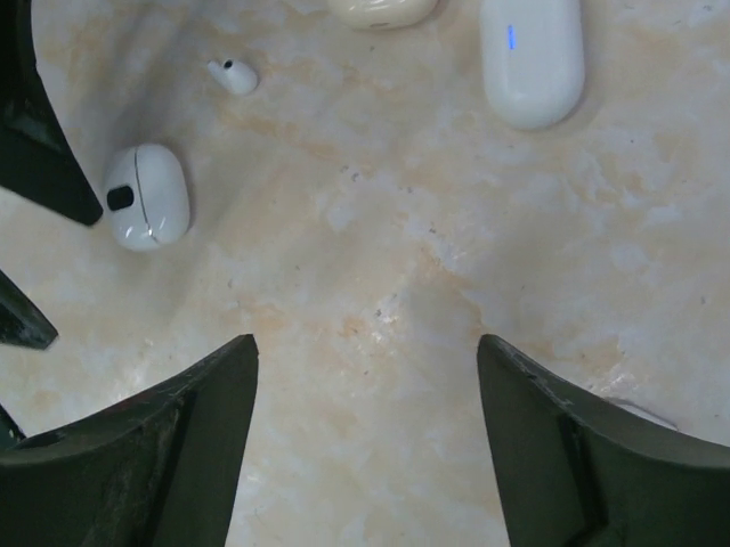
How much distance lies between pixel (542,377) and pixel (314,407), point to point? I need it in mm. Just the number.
166
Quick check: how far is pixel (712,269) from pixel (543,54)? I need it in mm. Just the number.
111
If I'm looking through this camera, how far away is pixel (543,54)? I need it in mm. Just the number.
191
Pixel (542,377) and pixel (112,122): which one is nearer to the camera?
pixel (542,377)
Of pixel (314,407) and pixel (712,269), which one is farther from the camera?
pixel (314,407)
